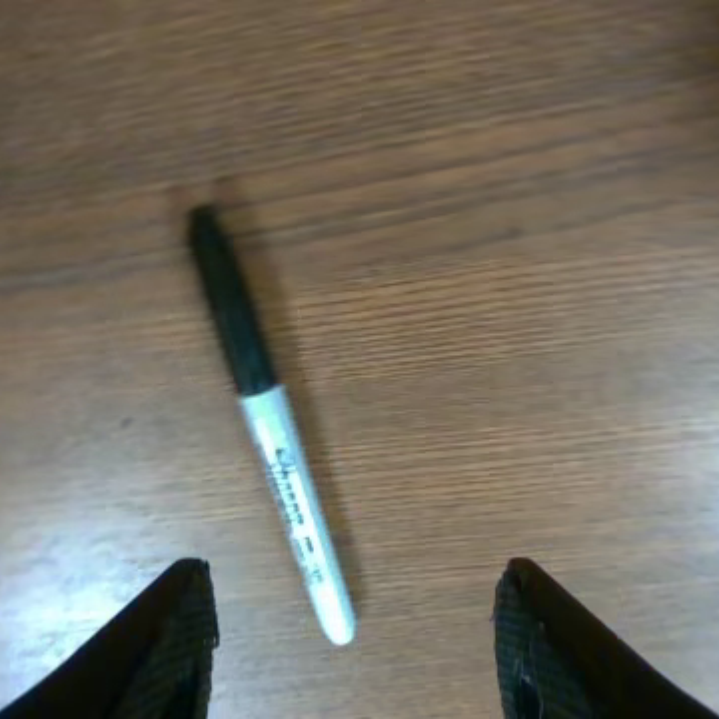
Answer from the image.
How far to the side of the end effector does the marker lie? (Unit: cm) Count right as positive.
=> -2.6
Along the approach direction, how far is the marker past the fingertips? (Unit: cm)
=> 8.2
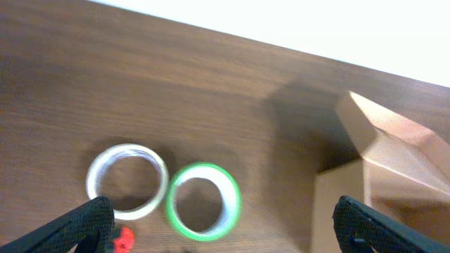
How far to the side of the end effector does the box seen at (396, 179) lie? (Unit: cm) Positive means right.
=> 25.4
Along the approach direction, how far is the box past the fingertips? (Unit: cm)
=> 19.8
